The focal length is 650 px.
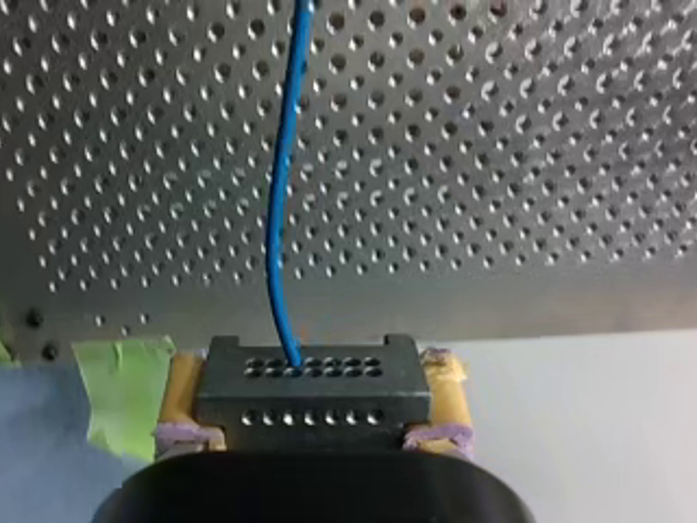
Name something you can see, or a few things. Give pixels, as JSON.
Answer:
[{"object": "black connector", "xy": [312, 393]}]

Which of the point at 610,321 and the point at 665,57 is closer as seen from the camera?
the point at 665,57

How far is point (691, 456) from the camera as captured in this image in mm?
535

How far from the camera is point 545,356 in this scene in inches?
18.44

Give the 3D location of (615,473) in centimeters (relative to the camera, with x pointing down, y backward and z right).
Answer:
(17.2, -54.3, 21.5)

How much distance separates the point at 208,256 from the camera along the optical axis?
40.1 centimetres

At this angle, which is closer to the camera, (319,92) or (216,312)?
(319,92)

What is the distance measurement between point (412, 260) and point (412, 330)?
0.192 feet

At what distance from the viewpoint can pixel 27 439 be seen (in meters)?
0.48

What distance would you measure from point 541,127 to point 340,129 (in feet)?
0.36

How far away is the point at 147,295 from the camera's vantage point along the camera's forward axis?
416 millimetres

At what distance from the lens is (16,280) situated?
0.41 metres

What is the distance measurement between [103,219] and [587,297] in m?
0.31

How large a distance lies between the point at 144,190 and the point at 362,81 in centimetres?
13.8

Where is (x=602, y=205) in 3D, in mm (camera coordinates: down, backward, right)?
(-32, -399, 149)

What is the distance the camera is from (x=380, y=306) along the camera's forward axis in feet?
1.42

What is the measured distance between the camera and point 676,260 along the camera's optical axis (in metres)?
0.43

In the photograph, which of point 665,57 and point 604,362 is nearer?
point 665,57
